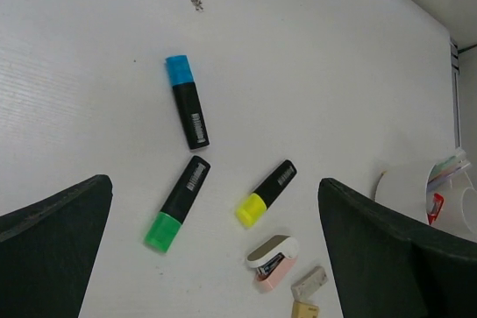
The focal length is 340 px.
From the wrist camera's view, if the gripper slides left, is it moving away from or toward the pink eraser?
Away from.
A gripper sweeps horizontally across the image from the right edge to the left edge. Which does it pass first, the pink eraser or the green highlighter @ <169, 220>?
The pink eraser.
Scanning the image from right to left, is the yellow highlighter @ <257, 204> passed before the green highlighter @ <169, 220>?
Yes.
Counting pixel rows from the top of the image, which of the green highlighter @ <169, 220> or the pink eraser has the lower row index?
The green highlighter.
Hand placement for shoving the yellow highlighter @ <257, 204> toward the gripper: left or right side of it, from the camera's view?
Right.
